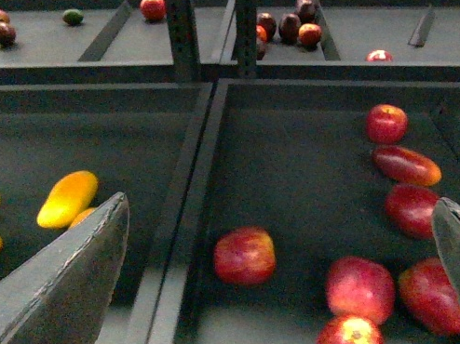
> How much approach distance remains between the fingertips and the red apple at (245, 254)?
About 263 mm.
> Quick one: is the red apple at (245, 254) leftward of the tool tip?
Yes.
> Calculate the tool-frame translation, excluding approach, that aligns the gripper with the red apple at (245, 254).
15 mm to the left, 322 mm down.
